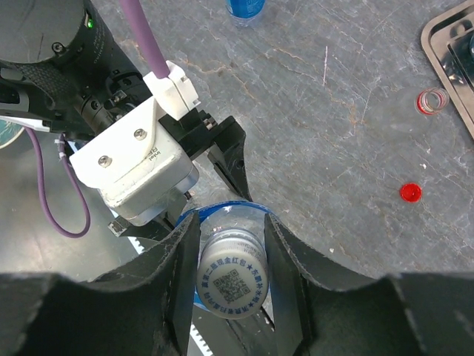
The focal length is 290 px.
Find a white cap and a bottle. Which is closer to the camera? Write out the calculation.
White cap: at (232, 277), depth ≈ 11.3 cm
Bottle: at (246, 11), depth ≈ 43.1 cm
Comparison: 11.3 < 43.1
Answer: white cap
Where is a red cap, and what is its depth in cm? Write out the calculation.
Position in the image: (410, 192)
Endpoints: (400, 192), (421, 192)
Apparent size = 421 - 400 = 21 px
Actual size ≈ 3.3 cm
Depth = focal length * actual size / apparent size = 290 * 3.3 / 21 = 45.6 cm
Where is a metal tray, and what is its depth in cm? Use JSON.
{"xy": [446, 36], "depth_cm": 46.4}
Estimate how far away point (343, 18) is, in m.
0.48
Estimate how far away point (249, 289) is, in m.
0.11
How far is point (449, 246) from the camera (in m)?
0.46
